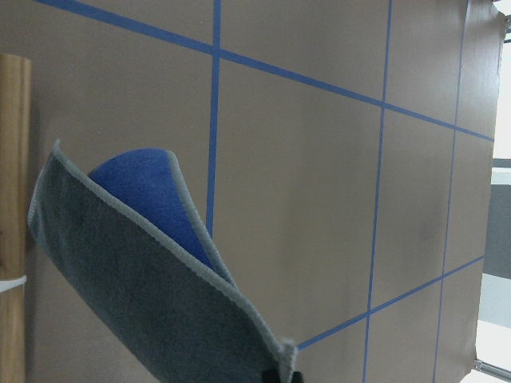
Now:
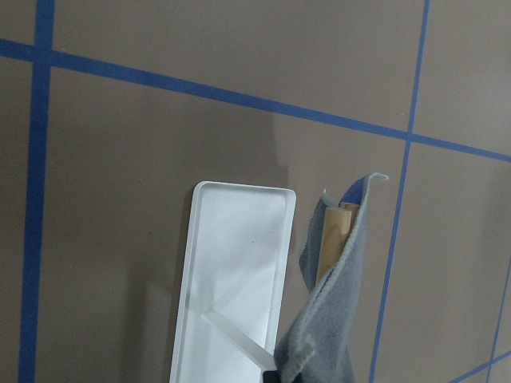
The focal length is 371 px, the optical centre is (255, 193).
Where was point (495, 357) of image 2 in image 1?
[372, 308]
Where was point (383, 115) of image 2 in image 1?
[171, 20]
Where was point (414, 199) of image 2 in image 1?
[235, 127]
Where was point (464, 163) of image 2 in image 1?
[299, 93]
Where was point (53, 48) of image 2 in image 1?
out of view
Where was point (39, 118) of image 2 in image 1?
out of view
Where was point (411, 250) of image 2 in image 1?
[239, 186]
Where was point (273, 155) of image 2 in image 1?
out of view
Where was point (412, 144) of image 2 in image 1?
[221, 60]
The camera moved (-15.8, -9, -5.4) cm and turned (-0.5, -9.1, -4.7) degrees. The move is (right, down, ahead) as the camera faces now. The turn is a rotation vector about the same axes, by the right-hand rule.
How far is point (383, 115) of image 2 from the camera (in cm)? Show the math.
In image 1: (171, 20)
Lens distortion: small
Without the rotation = (171, 20) rotated by (0.5, 9.1, 4.7) degrees = (245, 16)
Shift in x = 245 − 383 = -138 px
Pixels from centre = 245 − 255 = -10 px
Depth = (focal length × move right − pixels from centre × move ahead) ÷ shift = (371 × (-15.8) − (-10) × (-5.4)) ÷ (-138) = (-5861.8 − 54) ÷ (-138) = -5915.8 ÷ (-138) = 42.9 cm
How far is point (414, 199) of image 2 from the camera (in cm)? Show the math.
In image 1: (235, 127)
Lens distortion: small
Without the rotation = (235, 127) rotated by (0.5, 9.1, 4.7) degrees = (300, 124)
Shift in x = 300 − 414 = -114 px
Pixels from centre = 300 − 255 = 45 px
Depth = (focal length × move right − pixels from centre × move ahead) ÷ shift = (371 × (-15.8) − 45 × (-5.4)) ÷ (-114) = (-5861.8 − (-243)) ÷ (-114) = -5618.8 ÷ (-114) = 49.3 cm
